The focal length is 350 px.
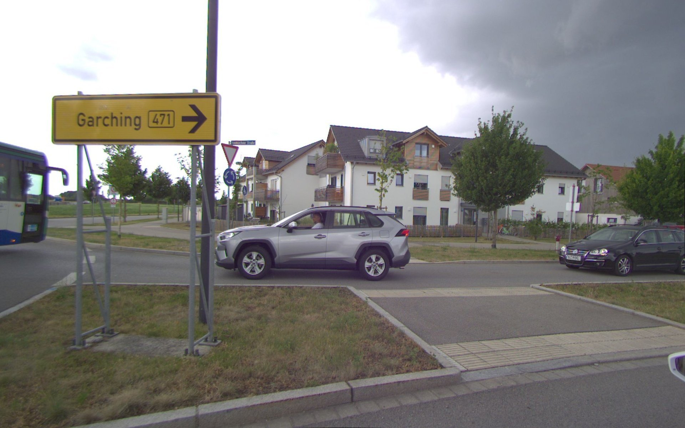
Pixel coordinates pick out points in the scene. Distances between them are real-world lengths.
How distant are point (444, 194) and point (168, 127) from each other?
105 feet

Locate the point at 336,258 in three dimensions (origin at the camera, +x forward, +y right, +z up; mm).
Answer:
(7846, -185, -898)

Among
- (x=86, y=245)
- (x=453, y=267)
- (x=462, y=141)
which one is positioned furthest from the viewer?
(x=462, y=141)

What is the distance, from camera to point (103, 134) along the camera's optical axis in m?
3.31

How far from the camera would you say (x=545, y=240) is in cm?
2488

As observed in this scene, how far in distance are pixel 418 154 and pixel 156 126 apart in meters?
30.8

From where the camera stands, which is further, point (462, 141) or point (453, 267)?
point (462, 141)

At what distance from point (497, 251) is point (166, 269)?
11803 mm

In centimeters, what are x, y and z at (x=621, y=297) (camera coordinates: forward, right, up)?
(643, 507, -142)

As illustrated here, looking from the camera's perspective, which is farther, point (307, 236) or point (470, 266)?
point (470, 266)

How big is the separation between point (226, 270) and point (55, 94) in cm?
545

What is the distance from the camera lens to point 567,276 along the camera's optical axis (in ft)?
30.3

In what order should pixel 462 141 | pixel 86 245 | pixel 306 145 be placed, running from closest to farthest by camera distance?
pixel 86 245 → pixel 462 141 → pixel 306 145

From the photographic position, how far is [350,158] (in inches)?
1183

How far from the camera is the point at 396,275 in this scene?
8487 millimetres

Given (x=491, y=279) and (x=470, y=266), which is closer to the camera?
(x=491, y=279)

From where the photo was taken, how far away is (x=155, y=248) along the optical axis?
1134 centimetres

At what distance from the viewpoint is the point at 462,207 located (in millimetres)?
35836

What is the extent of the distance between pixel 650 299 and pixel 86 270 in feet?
36.8

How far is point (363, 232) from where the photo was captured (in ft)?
26.5

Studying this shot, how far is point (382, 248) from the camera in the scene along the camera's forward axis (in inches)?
317

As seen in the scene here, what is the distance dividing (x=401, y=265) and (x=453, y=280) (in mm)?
1264

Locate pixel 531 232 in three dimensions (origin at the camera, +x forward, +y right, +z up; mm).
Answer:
(29025, 15402, -1293)
